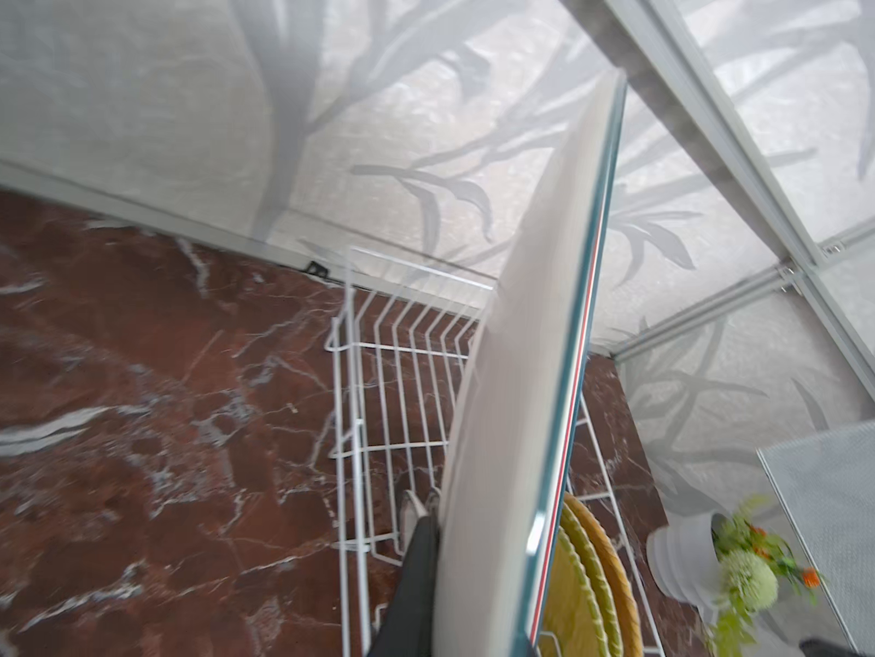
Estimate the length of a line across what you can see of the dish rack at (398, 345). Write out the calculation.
Actual size: about 38.1 cm
Edges: (339, 596), (421, 264)
Size in pixels = sqrt((421 - 339)^2 + (596 - 264)^2) = 342 px
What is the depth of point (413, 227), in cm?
47.5
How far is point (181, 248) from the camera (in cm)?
37.2
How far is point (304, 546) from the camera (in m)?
0.33
